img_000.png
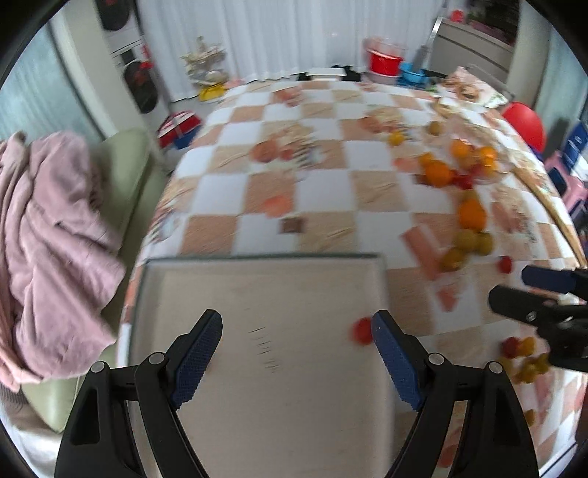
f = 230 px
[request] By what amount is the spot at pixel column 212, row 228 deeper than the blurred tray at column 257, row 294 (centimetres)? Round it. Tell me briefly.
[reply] by 4 centimeters
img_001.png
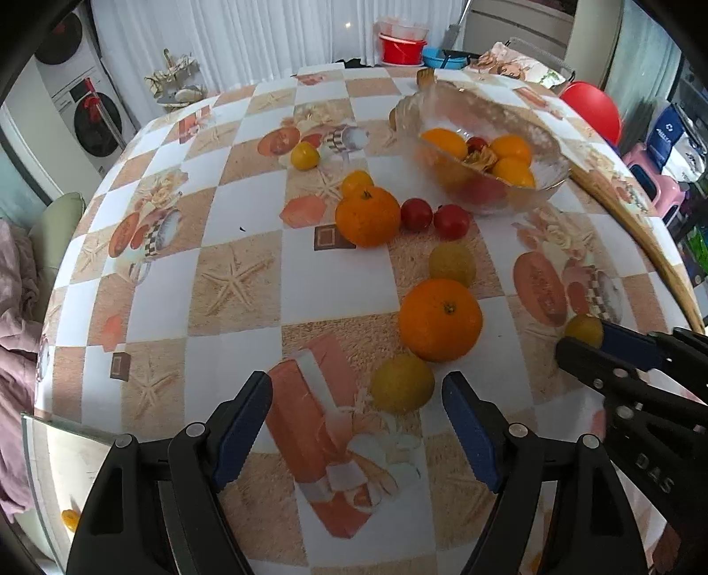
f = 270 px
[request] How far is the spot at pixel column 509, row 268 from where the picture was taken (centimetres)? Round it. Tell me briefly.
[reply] Roughly 15 centimeters.
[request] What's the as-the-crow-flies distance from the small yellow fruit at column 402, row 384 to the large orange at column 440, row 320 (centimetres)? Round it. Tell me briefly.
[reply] Close to 3 centimeters.
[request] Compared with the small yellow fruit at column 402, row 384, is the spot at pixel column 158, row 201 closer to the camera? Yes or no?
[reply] No.
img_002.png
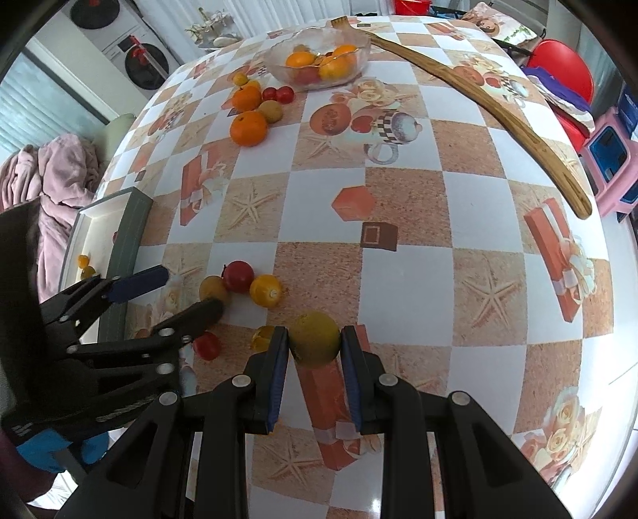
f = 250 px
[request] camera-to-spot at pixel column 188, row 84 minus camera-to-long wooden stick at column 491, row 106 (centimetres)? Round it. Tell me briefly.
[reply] It's 19 centimeters deeper.
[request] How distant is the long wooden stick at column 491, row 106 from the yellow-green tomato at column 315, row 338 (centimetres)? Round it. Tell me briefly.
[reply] Close to 27 centimeters.
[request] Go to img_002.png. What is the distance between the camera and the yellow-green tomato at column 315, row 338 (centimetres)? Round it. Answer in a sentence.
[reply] The yellow-green tomato at column 315, row 338 sits about 10 centimeters away.
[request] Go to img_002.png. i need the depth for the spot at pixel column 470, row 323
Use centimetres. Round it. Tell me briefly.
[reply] 13 centimeters.
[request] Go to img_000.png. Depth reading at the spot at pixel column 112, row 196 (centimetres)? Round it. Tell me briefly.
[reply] Looks like 47 centimeters.
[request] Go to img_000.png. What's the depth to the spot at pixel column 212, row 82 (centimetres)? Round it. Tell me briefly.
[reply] Depth: 152 centimeters.
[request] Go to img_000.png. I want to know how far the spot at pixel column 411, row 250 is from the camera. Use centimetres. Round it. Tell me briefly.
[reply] The depth is 21 centimeters.
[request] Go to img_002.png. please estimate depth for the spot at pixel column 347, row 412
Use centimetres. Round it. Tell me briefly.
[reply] Somewhere near 14 centimeters.
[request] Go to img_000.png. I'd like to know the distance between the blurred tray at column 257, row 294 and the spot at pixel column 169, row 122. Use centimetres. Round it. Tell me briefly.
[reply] Approximately 149 centimeters.
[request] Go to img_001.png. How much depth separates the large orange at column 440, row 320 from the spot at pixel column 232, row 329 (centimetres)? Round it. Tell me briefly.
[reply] It's 3 centimeters farther away.
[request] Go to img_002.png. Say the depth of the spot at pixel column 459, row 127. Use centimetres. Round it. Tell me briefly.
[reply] About 17 centimeters from the camera.
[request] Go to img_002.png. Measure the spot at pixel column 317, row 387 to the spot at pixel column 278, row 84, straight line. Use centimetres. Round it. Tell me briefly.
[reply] Straight line: 34 centimeters.
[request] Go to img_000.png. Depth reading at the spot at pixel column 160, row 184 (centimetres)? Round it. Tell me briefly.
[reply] Maybe 69 centimeters.
